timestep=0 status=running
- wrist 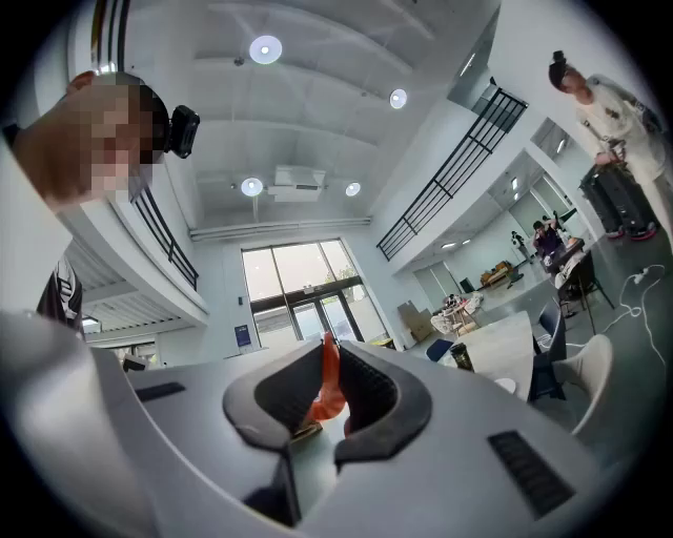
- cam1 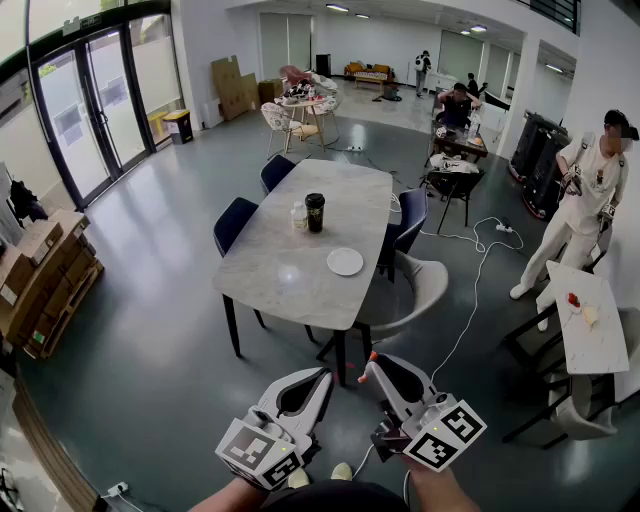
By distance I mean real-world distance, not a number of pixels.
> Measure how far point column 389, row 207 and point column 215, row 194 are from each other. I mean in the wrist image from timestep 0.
5.80 meters
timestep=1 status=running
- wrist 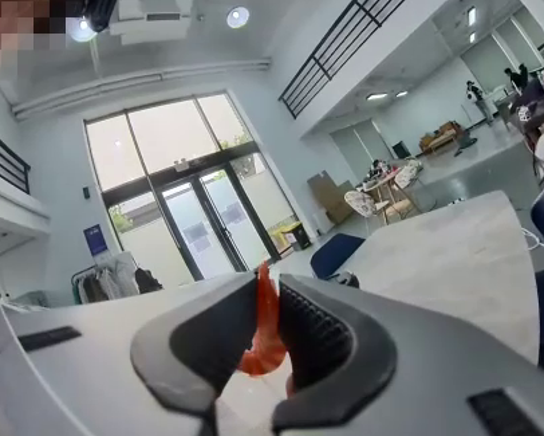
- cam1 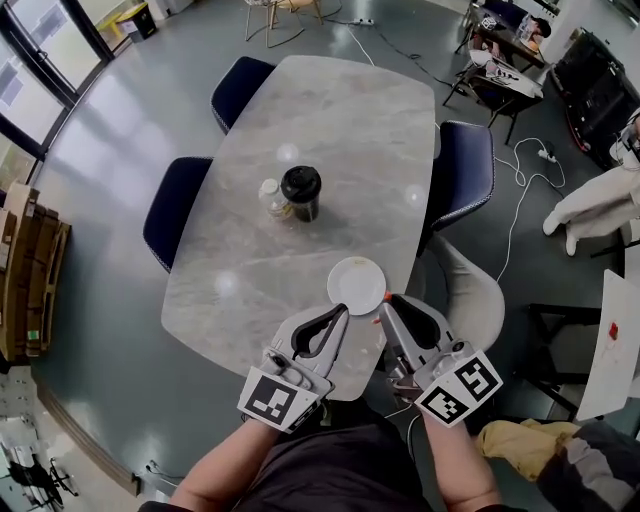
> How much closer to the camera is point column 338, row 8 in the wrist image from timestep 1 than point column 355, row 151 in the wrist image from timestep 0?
2.12 meters
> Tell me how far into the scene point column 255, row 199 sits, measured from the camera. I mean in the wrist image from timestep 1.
4.53 meters
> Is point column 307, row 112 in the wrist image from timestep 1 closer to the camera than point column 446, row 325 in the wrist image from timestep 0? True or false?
false
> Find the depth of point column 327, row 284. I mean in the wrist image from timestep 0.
4.90 meters
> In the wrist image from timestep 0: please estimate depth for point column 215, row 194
3.93 meters
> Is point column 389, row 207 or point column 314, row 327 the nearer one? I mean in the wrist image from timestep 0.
point column 314, row 327
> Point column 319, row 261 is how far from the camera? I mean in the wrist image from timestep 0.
5.25 meters
